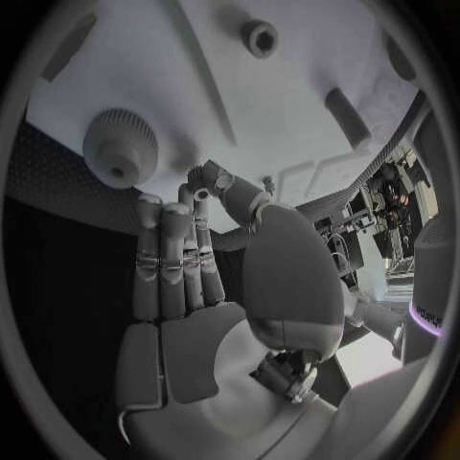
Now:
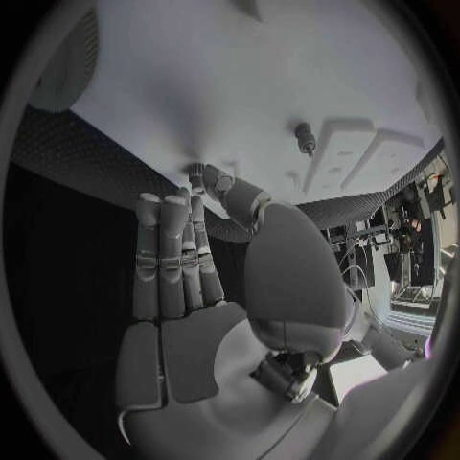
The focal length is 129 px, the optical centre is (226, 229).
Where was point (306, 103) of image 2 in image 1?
[267, 168]
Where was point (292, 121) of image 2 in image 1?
[260, 176]
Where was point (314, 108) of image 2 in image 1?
[272, 168]
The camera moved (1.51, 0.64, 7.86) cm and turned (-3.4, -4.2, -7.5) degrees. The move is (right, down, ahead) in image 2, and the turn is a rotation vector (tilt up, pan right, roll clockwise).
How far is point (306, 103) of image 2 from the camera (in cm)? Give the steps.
Match in image 1: (267, 168)
Lens distortion: too large to triangulate
Depth by eye ≈ 6.1 cm
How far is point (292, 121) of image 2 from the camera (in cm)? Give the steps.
Match in image 1: (260, 176)
Lens distortion: too large to triangulate
Depth by eye ≈ 7.6 cm
